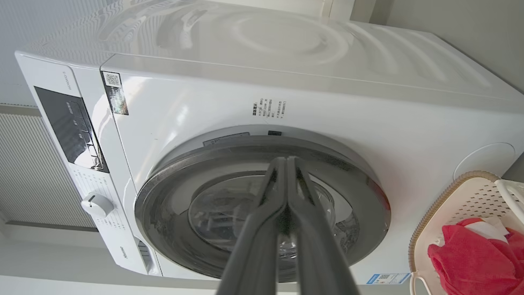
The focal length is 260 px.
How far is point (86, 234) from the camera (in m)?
1.842
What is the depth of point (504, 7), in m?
0.513
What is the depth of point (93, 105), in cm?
39.8
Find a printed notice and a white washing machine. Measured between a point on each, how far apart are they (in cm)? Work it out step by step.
Printed notice: pixel (270, 107), depth ≈ 39.0 cm
White washing machine: pixel (189, 88), depth ≈ 37.5 cm
Gap across the image ≈ 11.8 cm
Depth gap = 39.0 − 37.5 = 1.5 cm
Straight-line distance = √(gap across the image² + depth gap²) = √(11.8² + 1.5²) = 11.9 cm
